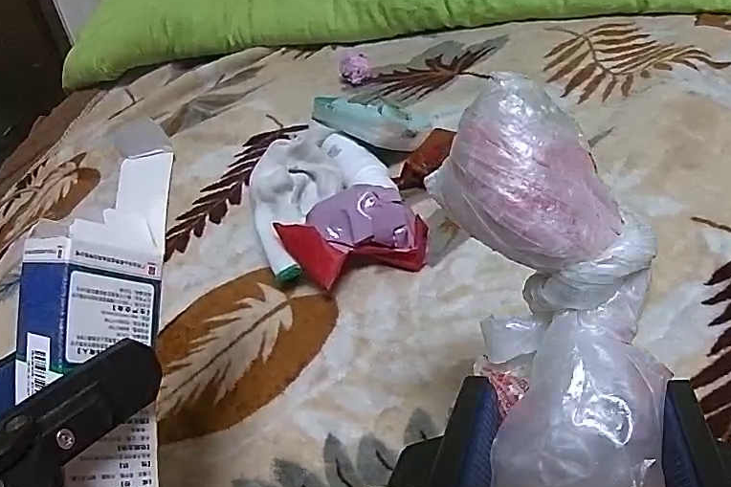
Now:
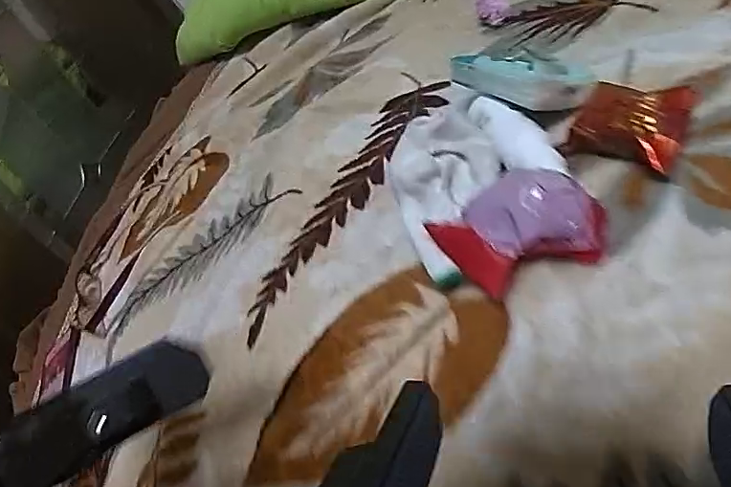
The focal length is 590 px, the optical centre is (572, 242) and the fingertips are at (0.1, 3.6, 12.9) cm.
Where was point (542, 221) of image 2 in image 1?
[373, 223]
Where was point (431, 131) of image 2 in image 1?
[289, 150]
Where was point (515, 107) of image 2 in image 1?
[362, 143]
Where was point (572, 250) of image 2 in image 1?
[396, 252]
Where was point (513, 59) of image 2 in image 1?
[366, 103]
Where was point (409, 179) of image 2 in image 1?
[266, 189]
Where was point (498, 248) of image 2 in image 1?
[334, 244]
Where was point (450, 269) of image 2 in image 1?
[290, 265]
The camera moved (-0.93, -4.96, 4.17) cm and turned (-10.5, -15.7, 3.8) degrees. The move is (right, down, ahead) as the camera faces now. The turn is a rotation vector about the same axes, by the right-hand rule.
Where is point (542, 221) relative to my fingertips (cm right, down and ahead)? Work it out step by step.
Same point in image 1: (373, 223)
Lens distortion: small
Corrected for the turn = (373, 223) rotated by (10.5, 15.7, -3.8) degrees = (535, 124)
Shift in y = 124 − 221 = -97 px
Pixels from centre = 124 − 242 = -118 px
Depth = (focal length × move down − pixels from centre × move ahead) / shift = (590 × (-4.96) − (-118) × 4.17) / (-97) = (-2926.4 − (-492.06)) / (-97) = -2434.34 / (-97) = 25.1 cm
Right of the camera = (x − centre x) × depth / focal length = (542 − 572) × 25.1 / 590 = -1.3 cm
Down from the camera = (y − centre y) × depth / focal length = (221 − 242) × 25.1 / 590 = -0.9 cm
From the fingertips = (right, down, depth) − fingertips = (-1.3, -0.9, 25.1) − (0.1, 3.6, 12.9) = (-1.4, -4.5, 12.2) cm
Would closing now pinch that exact spot? no
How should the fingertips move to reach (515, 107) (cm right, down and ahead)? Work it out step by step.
Same point in image 1: (362, 143)
Lens distortion: small
Corrected for the turn = (362, 143) rotated by (10.5, 15.7, -3.8) degrees = (517, 45)
Shift in y = 45 − 107 = -62 px
Pixels from centre = 45 − 242 = -197 px
Depth = (focal length × move down − pixels from centre × move ahead) / shift = (590 × (-4.96) − (-197) × 4.17) / (-62) = (-2926.4 − (-821.49)) / (-62) = -2104.91 / (-62) = 34.0 cm
Right of the camera ≈ -3.4 cm
Down from the camera ≈ -8.0 cm
From the fingertips = (right, down, depth) − fingertips = (-3.4, -8.0, 34.0) − (0.1, 3.6, 12.9) = (-3.5, -11.6, 21.1) cm
Would closing now pinch that exact spot? no
